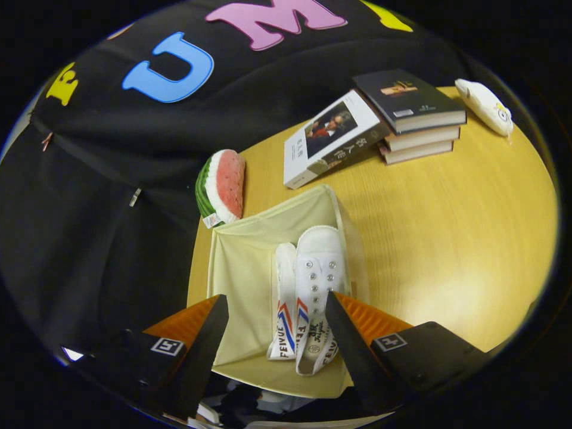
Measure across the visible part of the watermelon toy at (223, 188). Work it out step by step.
Physical span ≈ 15.1 cm
Opposite edges: (194, 187), (244, 189)
Span in pixels = √((244 − 194)² + (189 − 187)²) = 50 px
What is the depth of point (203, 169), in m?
0.575
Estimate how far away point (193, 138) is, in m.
0.712
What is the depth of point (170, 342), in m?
0.066
